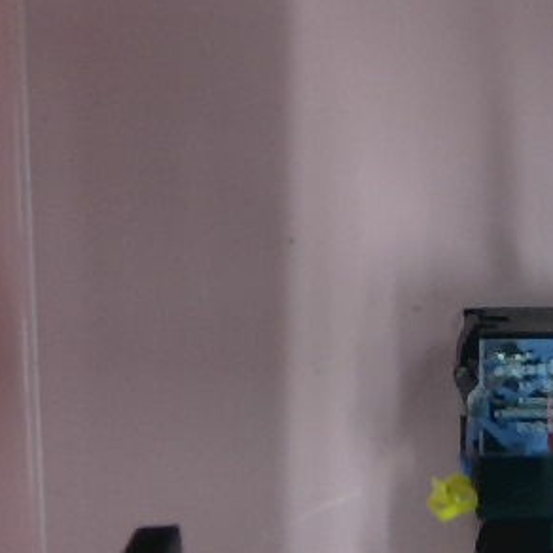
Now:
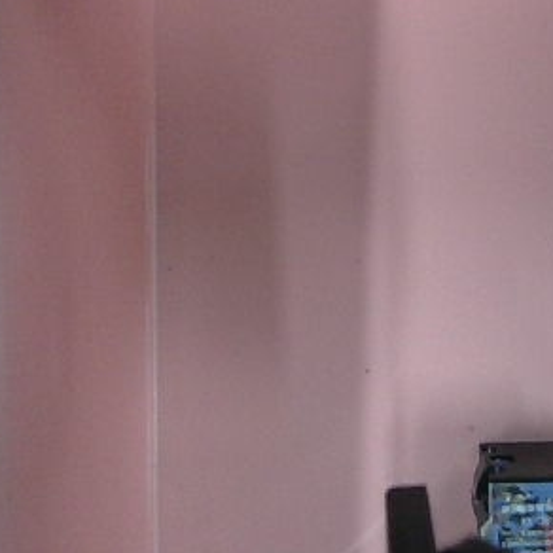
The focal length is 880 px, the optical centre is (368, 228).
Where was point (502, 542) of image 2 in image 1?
[495, 412]
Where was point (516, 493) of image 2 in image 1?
[512, 352]
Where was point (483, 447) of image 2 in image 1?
[467, 312]
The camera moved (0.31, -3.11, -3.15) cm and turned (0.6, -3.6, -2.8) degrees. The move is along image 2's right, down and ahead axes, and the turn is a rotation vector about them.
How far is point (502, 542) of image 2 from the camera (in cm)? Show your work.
Match in image 1: (495, 412)
Lens distortion: small
Without the rotation = (495, 412) rotated by (-0.6, 3.6, 2.8) degrees = (543, 431)
Disparity in y = 431 - 542 = -111 px
Pixels from centre = 431 - 228 = 203 px
Depth = (focal length * move down - pixels from centre * move ahead) / disparity = (880 * (-3.11) - 203 * (-3.15)) / (-111) = (-2736.8 - (-639.45)) / (-111) = -2097.35 / (-111) = 18.9 cm
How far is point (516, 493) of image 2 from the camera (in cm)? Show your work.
Match in image 1: (512, 352)
Lens distortion: small
Without the rotation = (512, 352) rotated by (-0.6, 3.6, 2.8) degrees = (563, 371)
Disparity in y = 371 - 493 = -122 px
Pixels from centre = 371 - 228 = 143 px
Depth = (focal length * move down - pixels from centre * move ahead) / disparity = (880 * (-3.11) - 143 * (-3.15)) / (-122) = (-2736.8 - (-450.45)) / (-122) = -2286.35 / (-122) = 18.7 cm
